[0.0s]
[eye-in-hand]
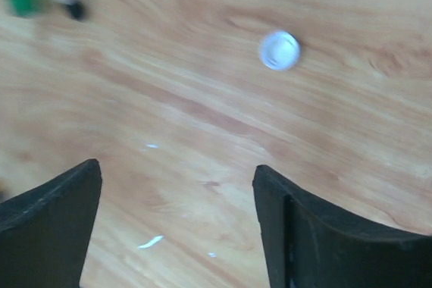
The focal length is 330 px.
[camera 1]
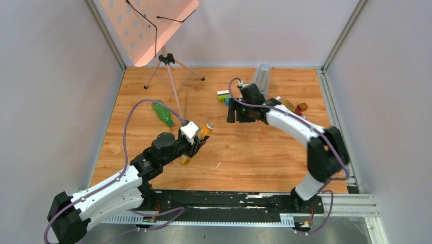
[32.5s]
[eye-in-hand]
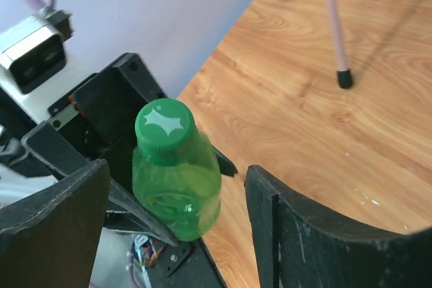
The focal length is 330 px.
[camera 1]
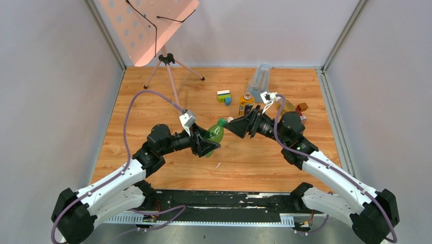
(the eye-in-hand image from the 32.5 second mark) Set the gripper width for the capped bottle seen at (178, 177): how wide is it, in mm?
53
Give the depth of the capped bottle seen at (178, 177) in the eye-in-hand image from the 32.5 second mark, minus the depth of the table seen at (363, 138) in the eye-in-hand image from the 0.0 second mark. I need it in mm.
-82
